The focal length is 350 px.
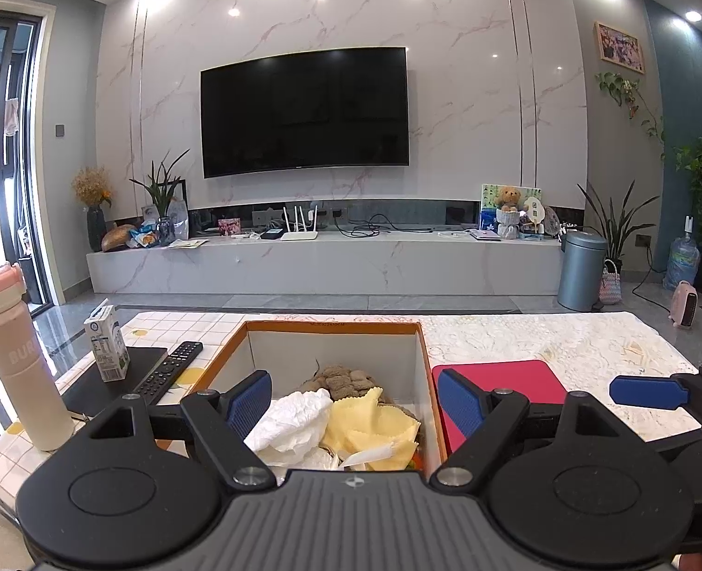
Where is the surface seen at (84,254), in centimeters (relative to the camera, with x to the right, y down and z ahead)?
(-200.3, -24.9, 202.9)

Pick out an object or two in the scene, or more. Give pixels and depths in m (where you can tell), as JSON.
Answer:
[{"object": "milk carton", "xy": [106, 345], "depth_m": 0.419}, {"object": "pale bottle", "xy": [25, 373]}]

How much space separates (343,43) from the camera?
5.321 ft

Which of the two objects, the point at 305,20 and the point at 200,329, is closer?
the point at 200,329

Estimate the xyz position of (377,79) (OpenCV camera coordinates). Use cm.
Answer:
(14.0, -109.2, 160.1)

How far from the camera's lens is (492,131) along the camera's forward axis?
1.722 m

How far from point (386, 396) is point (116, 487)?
391mm

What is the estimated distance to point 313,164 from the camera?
70.83 inches

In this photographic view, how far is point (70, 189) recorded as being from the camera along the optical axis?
1823 mm

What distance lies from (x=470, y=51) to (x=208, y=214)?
188.3 cm

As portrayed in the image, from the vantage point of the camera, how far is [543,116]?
1.644 m

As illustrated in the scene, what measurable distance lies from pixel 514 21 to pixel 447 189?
121.3cm

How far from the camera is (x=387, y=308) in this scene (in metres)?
1.715

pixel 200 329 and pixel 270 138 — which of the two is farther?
pixel 270 138

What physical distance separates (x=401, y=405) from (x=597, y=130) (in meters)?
2.244

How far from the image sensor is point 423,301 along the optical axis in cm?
176.7

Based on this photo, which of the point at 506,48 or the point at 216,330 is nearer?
the point at 216,330

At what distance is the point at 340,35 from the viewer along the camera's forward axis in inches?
63.20
